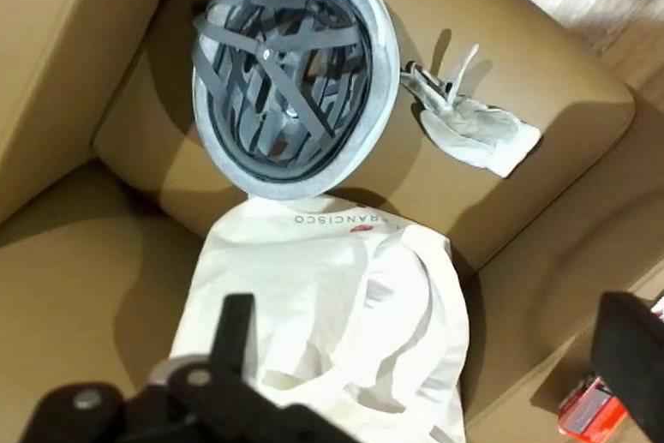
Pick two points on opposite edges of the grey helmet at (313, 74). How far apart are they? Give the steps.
True span ≈ 21.0 cm
Edges: (194, 74), (397, 74)
Apparent span = 397 - 194 = 203 px
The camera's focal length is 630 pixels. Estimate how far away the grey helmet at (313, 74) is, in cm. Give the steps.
Depth = focal length · true span / apparent span = 630 · 21.0 / 203 = 65.2 cm
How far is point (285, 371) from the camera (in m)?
0.555
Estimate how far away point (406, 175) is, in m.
0.799
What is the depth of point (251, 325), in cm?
14.4
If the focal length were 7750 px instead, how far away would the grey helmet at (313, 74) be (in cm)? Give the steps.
Depth = focal length · true span / apparent span = 7750 · 21.0 / 203 = 801.7 cm
